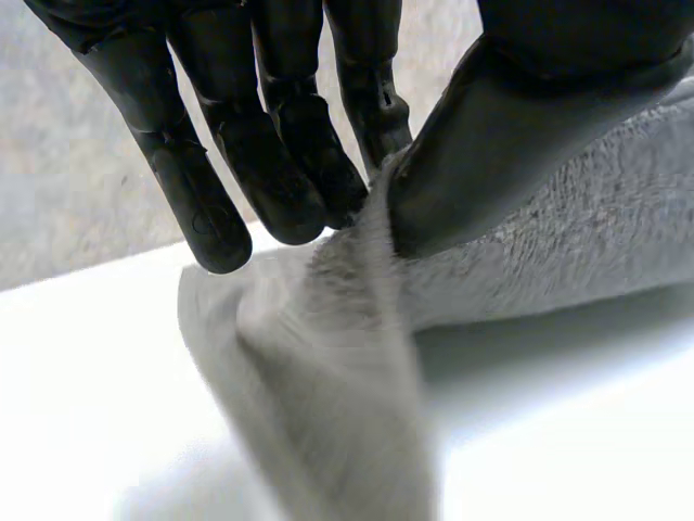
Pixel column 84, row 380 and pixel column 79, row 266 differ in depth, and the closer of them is pixel column 84, row 380.
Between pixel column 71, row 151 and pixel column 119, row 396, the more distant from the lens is pixel column 71, row 151.
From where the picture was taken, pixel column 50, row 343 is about 349 millimetres away.
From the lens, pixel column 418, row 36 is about 694 millimetres away.
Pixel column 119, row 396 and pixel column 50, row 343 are 136 millimetres apart.
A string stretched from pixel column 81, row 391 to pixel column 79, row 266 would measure 335 millimetres.
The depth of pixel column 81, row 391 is 275 millimetres.
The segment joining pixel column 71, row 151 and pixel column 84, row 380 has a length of 350 millimetres.
